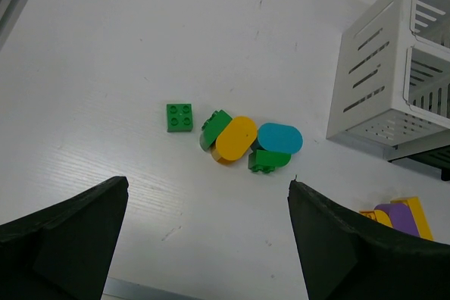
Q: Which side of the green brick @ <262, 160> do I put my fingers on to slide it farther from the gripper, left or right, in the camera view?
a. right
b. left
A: b.
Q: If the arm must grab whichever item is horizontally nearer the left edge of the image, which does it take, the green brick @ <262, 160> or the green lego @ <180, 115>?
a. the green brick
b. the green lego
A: b.
